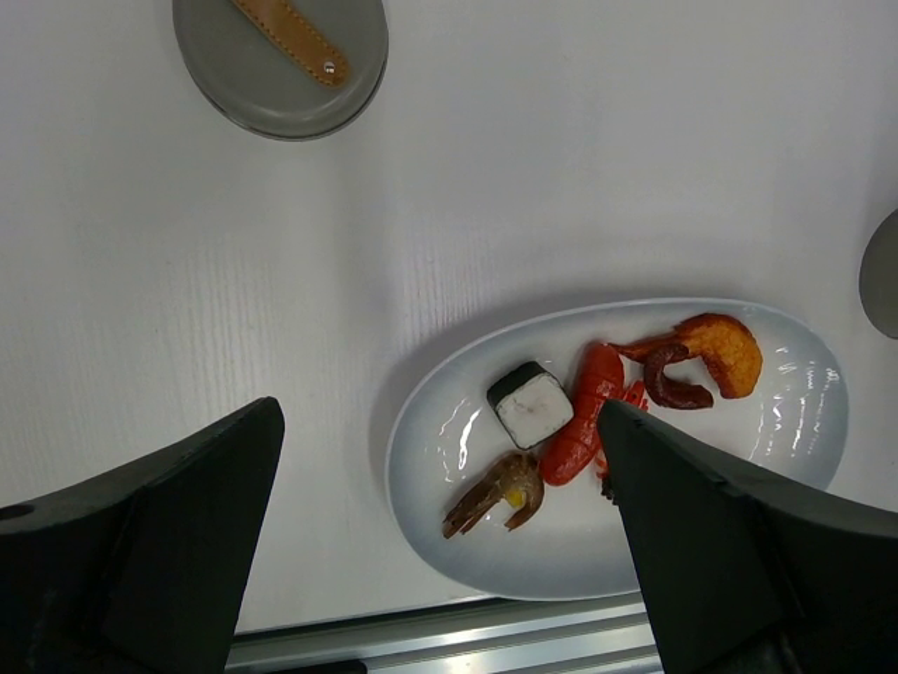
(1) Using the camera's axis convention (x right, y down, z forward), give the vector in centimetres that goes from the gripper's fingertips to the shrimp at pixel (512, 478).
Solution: [4.1, 6.7, 19.8]
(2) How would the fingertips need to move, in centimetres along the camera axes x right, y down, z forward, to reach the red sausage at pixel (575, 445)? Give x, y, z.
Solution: [7.9, 4.5, 18.9]
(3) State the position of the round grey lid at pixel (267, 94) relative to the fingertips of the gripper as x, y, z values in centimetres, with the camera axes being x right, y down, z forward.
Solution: [-9.3, -14.7, 13.0]
